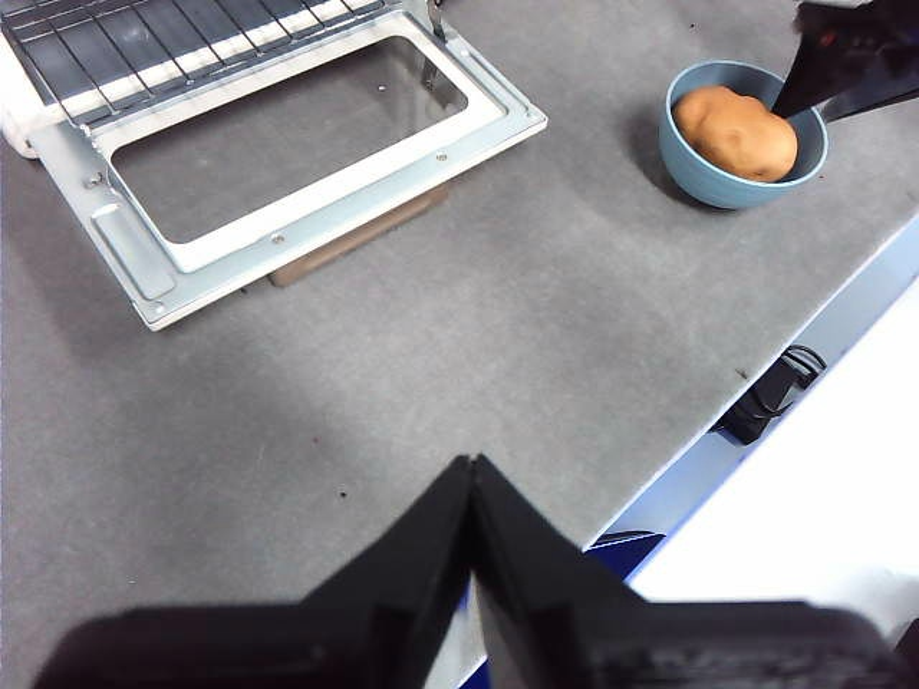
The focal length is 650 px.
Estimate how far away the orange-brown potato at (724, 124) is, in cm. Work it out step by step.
Physical span ≈ 9.0 cm
Edge pixels: (684, 97), (790, 168)
Span in pixels = √((790 − 684)² + (168 − 97)²) = 128 px
Depth = focal length × physical span / span in pixels = 650 × 9.0 / 128 = 45.7 cm
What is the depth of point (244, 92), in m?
0.43
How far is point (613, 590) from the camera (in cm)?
8.1
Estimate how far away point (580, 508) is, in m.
0.38
